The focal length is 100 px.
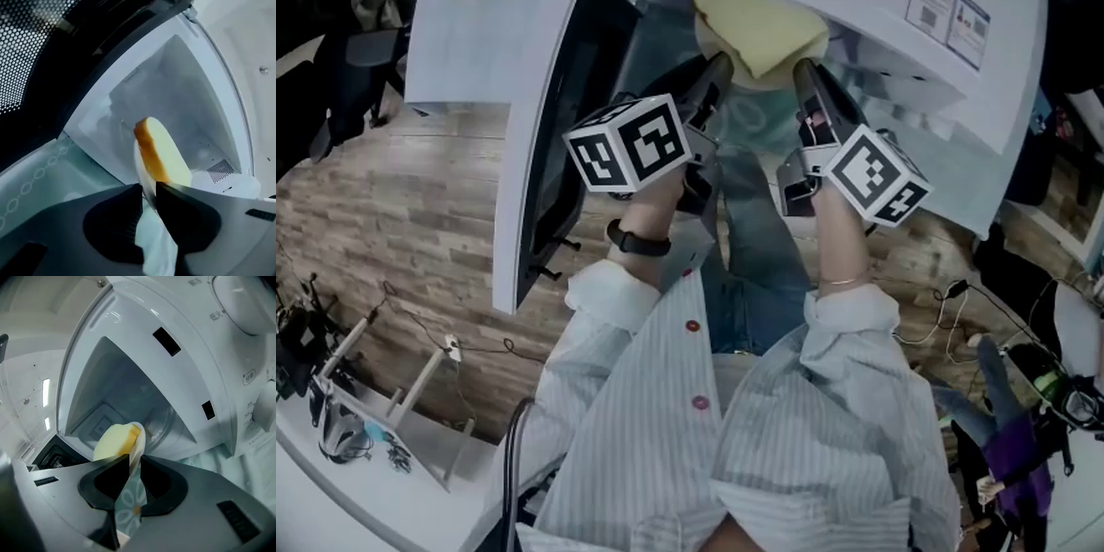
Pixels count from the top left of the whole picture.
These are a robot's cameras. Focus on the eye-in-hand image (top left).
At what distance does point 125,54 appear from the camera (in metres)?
0.093

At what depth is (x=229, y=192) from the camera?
0.578 feet

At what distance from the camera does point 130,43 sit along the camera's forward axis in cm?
8.2

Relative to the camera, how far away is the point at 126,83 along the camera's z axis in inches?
11.75

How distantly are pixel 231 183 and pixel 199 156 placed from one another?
0.419 ft

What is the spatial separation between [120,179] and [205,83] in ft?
0.723

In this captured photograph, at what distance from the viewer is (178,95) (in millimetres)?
329

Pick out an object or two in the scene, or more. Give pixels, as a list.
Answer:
- bread (161,154)
- plate (156,241)

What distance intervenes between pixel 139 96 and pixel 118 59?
0.927 feet

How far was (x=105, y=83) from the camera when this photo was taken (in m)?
0.114

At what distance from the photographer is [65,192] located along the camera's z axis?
4.79 inches

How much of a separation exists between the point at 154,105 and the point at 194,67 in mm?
277

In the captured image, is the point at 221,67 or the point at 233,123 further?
the point at 233,123

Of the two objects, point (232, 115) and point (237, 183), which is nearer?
point (232, 115)

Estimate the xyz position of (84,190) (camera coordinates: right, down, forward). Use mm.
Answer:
(-86, 82, 145)

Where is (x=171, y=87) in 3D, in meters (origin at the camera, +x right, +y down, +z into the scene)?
(0.117, -0.180, 0.332)

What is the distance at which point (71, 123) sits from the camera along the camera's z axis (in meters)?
0.143
